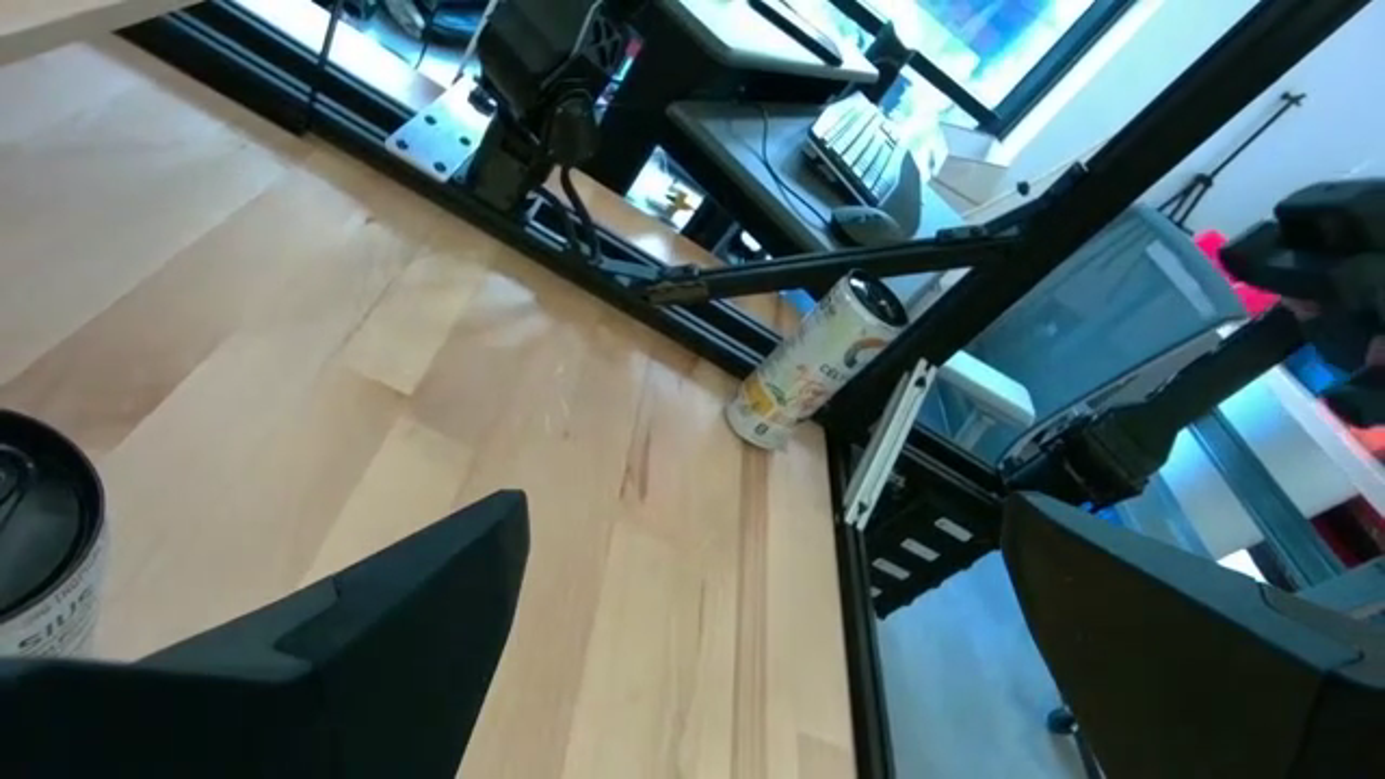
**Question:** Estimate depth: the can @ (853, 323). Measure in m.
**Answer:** About 0.487 metres from the camera.

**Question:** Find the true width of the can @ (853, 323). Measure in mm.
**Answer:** The can @ (853, 323): about 50 millimetres.

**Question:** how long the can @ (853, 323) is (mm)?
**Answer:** Roughly 159 millimetres at its longest.

